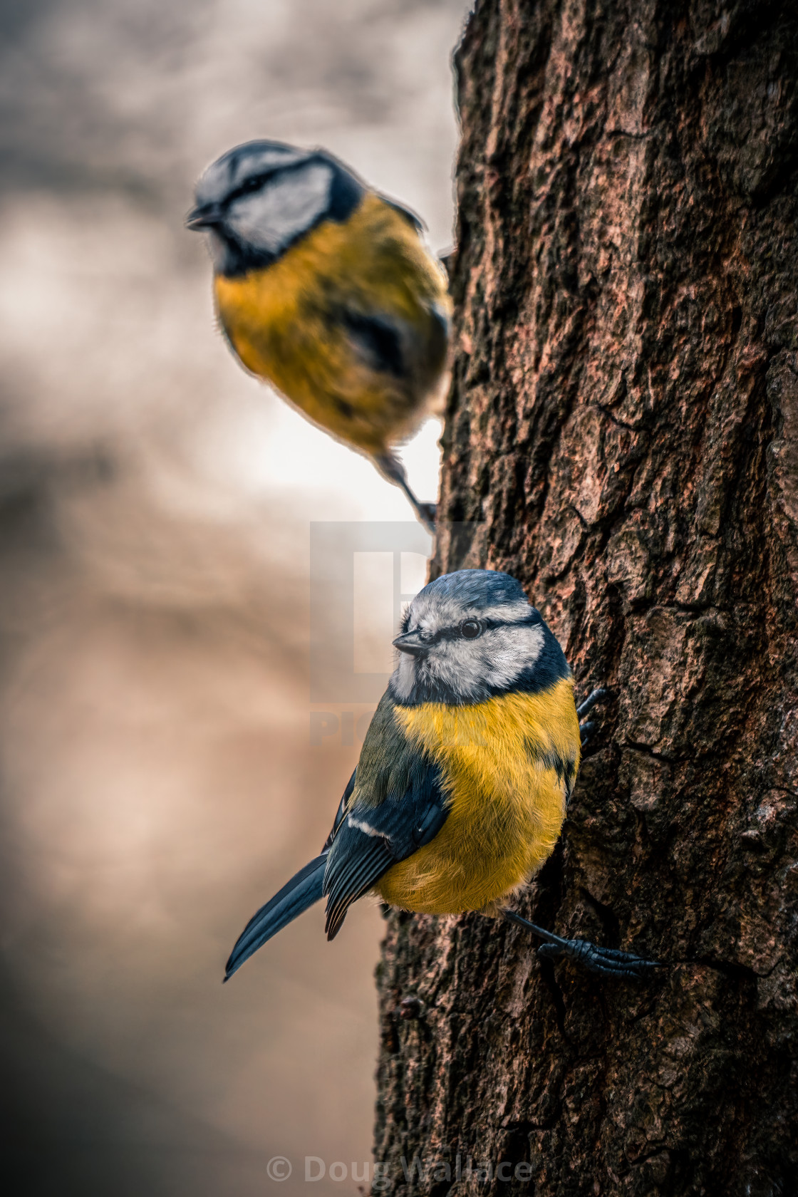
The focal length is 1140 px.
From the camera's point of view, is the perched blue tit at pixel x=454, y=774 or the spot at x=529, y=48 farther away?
the spot at x=529, y=48
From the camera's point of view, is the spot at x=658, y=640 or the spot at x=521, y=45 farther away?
the spot at x=521, y=45
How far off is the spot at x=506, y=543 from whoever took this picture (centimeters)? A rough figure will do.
about 29 centimetres
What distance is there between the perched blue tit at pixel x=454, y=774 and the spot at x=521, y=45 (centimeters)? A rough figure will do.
about 19 centimetres
